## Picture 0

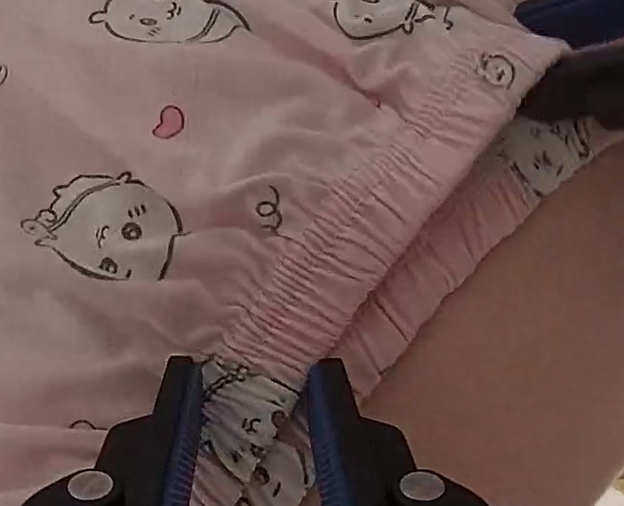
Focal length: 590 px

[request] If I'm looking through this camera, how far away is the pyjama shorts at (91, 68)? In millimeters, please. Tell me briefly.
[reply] Estimated at 141 millimeters.
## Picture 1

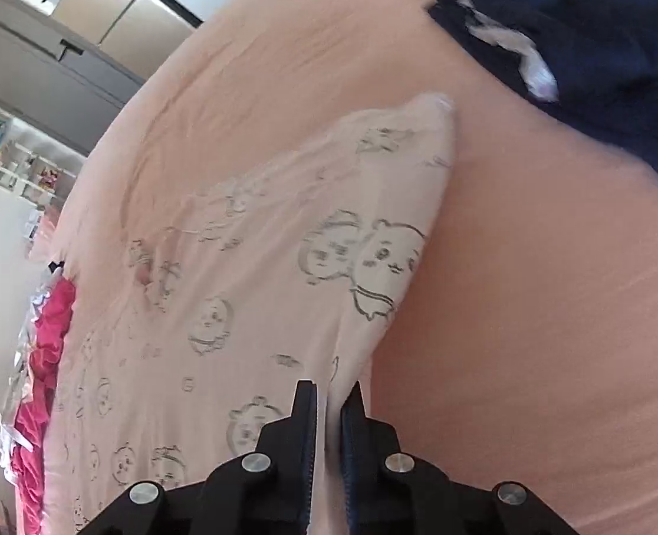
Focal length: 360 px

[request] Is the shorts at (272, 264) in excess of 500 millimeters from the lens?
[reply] no
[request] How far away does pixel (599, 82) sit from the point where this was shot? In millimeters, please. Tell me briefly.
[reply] Estimated at 106 millimeters.
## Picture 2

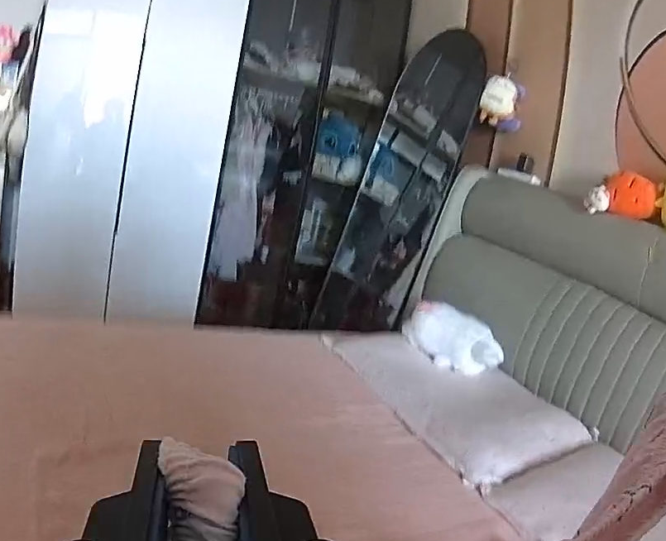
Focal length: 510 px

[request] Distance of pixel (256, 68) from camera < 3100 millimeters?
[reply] yes
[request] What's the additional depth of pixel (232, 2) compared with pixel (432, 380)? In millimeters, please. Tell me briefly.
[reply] It's 536 millimeters farther away.
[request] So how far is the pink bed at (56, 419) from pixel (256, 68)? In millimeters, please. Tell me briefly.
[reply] Roughly 1626 millimeters.
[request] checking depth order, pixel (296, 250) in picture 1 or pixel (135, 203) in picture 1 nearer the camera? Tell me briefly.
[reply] Pixel (296, 250) in picture 1 is nearer the lens.
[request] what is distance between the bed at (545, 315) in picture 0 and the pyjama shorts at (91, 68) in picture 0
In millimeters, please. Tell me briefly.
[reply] approx 132 millimeters
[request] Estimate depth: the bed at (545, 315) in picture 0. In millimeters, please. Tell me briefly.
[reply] Around 137 millimeters.
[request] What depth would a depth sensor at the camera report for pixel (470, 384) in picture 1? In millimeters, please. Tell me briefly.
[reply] About 127 millimeters from the camera.
